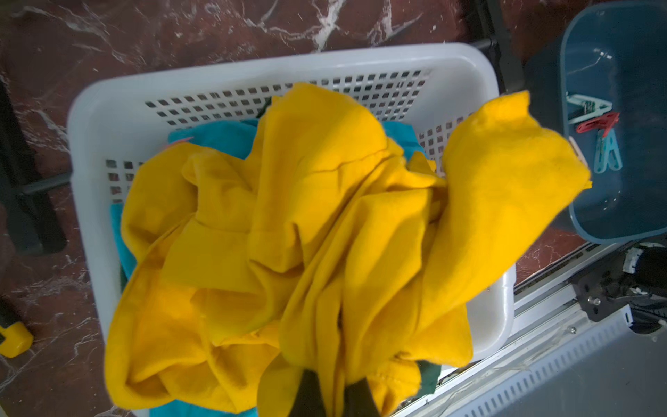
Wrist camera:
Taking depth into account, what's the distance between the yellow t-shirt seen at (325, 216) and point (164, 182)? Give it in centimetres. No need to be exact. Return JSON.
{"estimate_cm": 15}
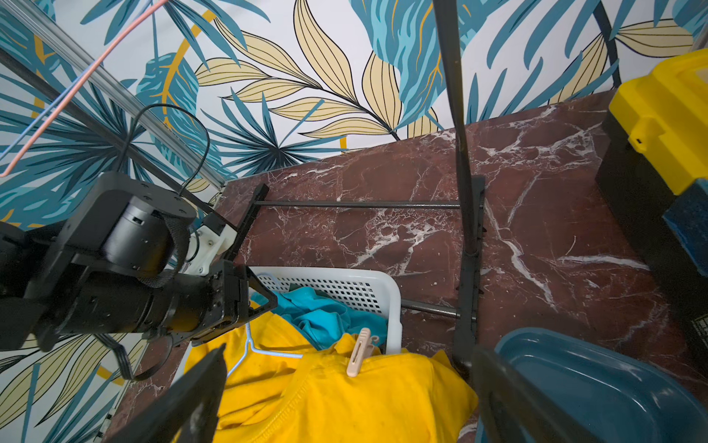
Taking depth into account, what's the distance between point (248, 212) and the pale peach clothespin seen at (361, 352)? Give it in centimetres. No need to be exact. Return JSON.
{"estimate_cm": 53}
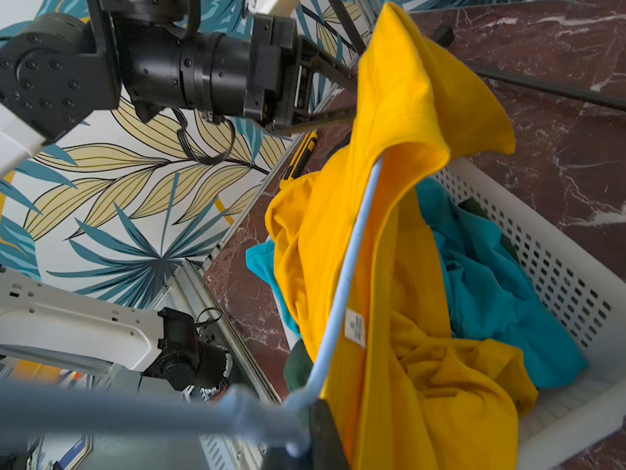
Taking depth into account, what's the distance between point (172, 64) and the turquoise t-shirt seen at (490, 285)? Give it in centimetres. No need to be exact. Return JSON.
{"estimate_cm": 31}
